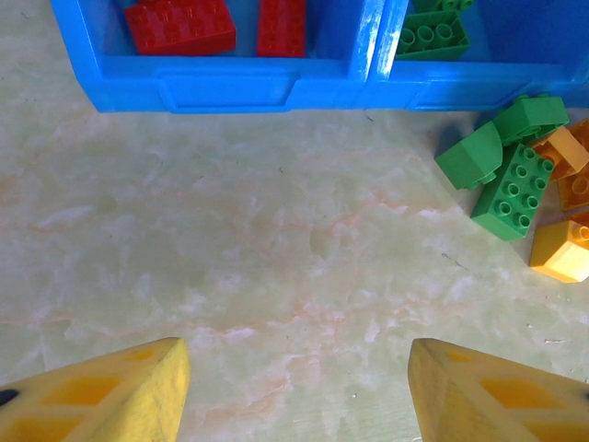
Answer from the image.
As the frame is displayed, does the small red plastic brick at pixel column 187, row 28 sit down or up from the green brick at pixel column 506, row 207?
Up.
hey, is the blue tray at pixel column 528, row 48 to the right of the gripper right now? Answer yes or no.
Yes.
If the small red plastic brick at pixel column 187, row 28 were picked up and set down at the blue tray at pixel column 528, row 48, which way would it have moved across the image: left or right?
Right.
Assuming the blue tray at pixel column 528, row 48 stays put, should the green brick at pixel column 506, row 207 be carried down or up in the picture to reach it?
Up.
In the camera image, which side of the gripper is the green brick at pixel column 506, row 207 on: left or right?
Right.
